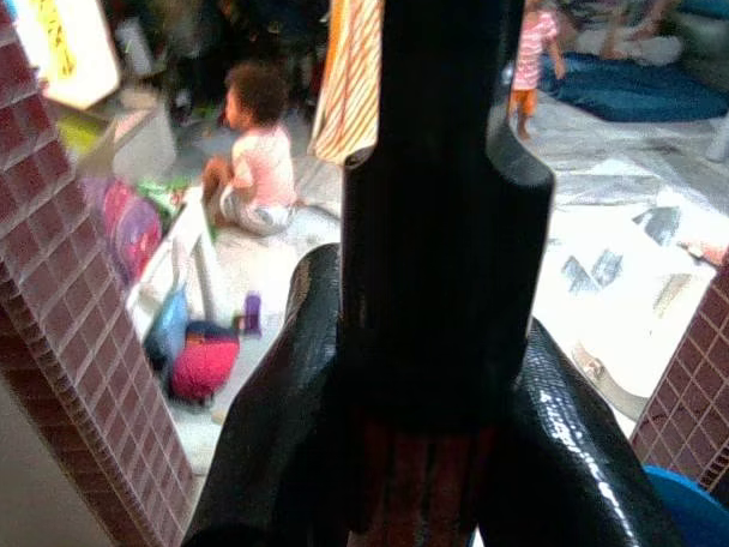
How far is it from the surface at 598,299 over to the surface at 103,372, in millimeters? Roughly is fine. Say it as you would aloud. -> one thousand one hundred ninety-two millimetres
Along the viewing direction, how far away is the surface at 498,532, in millimeters? Roughly is fine. Say it as you would aloud. -> sixty-one millimetres
Depth of the surface at 416,503 from the viewer, in millimeters? Roughly is fine. Say it as you would aloud. -> sixty-five millimetres
Guess how far the surface at 598,299 is from the lens. Answer in millimeters. Roughly is fine. Say it as you would aloud. -> one thousand three hundred fourteen millimetres
In this picture, how far from the camera is the surface at 134,260, in millimeters? Roughly is fine. Say it as you would aloud. -> eight hundred nineteen millimetres
I'm checking: the surface at 100,422 further than 300 millimetres from the camera? -> yep
